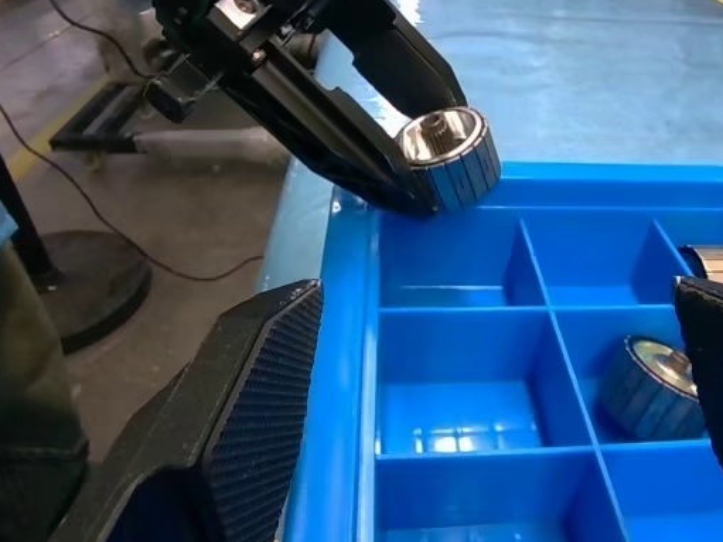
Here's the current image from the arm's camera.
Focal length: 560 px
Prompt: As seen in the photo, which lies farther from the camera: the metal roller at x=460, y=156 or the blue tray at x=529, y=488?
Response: the metal roller

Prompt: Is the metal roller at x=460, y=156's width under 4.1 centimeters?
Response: yes

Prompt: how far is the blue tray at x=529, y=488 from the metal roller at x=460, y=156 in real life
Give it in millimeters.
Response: They're about 100 millimeters apart.

